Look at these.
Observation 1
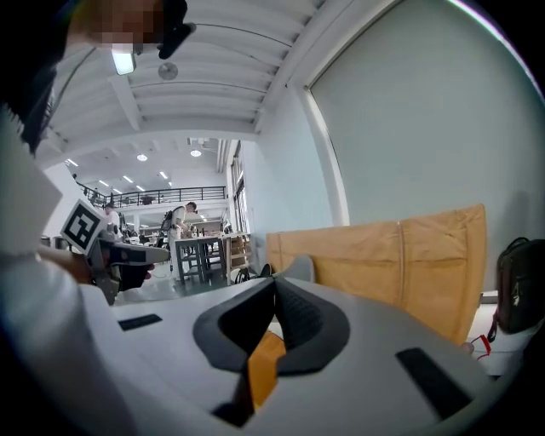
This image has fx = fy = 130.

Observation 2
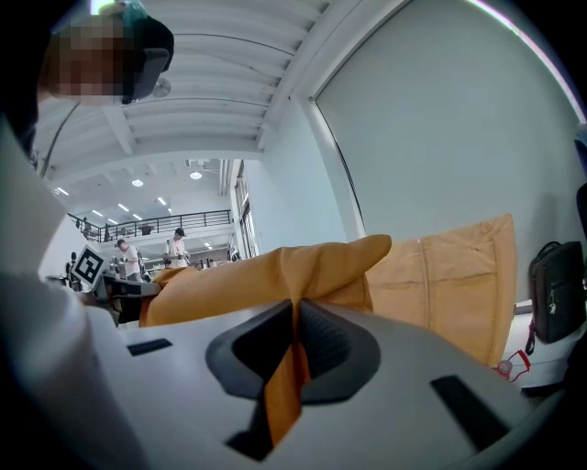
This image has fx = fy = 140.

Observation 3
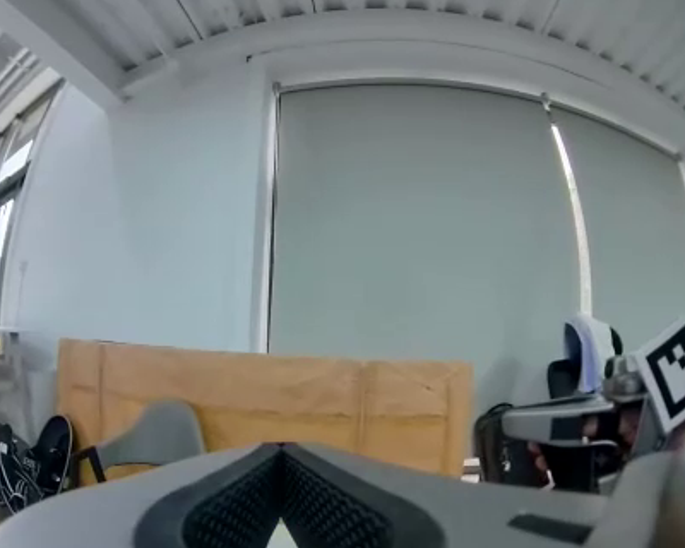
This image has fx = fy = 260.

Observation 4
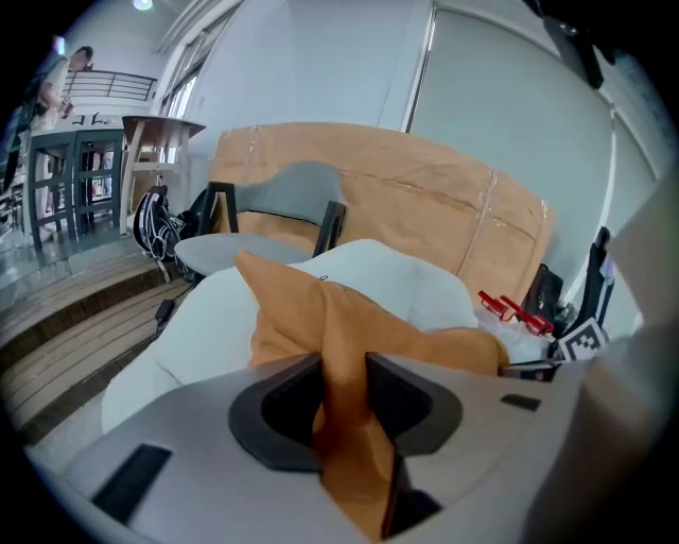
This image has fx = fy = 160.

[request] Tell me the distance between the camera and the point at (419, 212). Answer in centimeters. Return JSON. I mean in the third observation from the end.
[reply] {"value_cm": 63}
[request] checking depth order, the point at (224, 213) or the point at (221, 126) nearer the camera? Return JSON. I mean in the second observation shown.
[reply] {"value": "point at (221, 126)"}
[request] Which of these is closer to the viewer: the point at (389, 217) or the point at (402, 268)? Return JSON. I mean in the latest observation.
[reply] {"value": "point at (402, 268)"}
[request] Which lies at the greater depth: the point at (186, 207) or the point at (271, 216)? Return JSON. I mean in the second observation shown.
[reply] {"value": "point at (186, 207)"}
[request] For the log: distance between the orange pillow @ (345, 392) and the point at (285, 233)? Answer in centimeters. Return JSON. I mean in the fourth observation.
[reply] {"value_cm": 81}
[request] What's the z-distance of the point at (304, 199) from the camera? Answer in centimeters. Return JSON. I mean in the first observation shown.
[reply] {"value_cm": 116}
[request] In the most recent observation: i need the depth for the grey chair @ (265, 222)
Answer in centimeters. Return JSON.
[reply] {"value_cm": 81}
